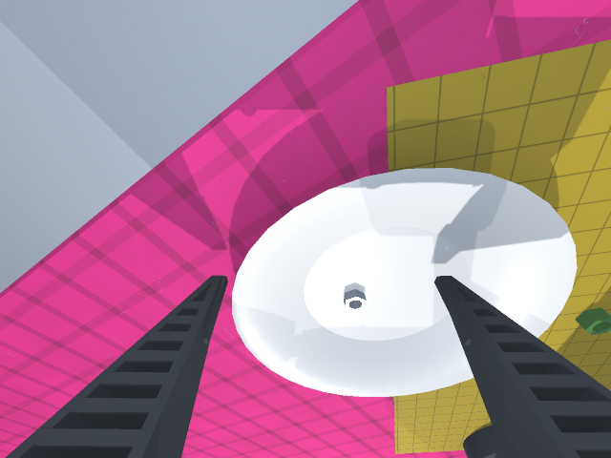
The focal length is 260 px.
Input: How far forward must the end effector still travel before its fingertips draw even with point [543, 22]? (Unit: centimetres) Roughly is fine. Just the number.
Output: 2
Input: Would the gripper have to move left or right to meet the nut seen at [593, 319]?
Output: right
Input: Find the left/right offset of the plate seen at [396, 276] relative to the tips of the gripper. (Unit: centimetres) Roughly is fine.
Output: right by 3
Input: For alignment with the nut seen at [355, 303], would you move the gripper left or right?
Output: right
